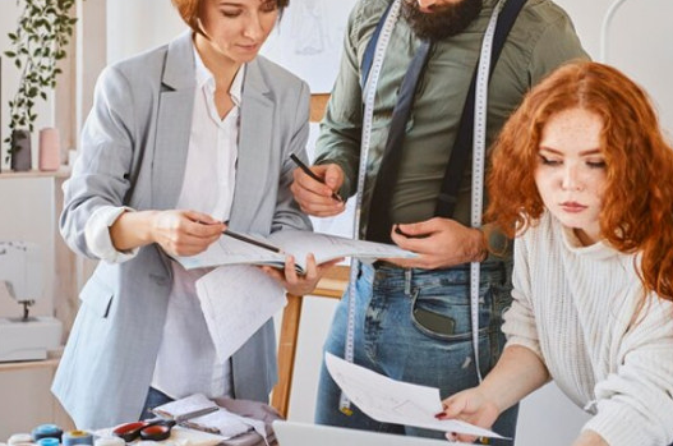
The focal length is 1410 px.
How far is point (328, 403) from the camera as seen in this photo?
8.43 ft

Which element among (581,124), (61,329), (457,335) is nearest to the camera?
(581,124)

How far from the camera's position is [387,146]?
8.21 feet

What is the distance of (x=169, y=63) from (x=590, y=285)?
804 millimetres

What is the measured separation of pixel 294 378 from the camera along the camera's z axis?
3900 millimetres

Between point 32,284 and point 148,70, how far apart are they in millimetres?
1633

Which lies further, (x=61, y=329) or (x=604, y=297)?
(x=61, y=329)

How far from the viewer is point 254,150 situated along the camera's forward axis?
2.42m

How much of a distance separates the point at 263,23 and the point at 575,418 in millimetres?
1562

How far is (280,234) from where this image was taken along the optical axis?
2451mm

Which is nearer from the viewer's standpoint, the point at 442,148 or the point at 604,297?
the point at 604,297

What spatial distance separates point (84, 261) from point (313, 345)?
2.41 ft

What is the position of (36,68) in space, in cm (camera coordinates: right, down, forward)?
(-85, -44, 398)

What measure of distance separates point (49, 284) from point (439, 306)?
2.17m

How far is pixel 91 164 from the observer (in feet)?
7.64

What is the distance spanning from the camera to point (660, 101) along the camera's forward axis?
3.29m

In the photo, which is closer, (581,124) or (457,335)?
(581,124)

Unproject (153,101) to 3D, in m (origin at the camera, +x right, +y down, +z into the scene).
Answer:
(-0.30, -0.20, 2.35)

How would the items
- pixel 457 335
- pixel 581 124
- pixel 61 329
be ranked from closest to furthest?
pixel 581 124
pixel 457 335
pixel 61 329

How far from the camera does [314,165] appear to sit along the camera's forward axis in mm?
2565

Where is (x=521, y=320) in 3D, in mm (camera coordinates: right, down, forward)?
(292, 153, 2229)

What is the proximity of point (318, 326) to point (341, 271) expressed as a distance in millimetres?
325

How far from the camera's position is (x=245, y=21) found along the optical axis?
233 centimetres
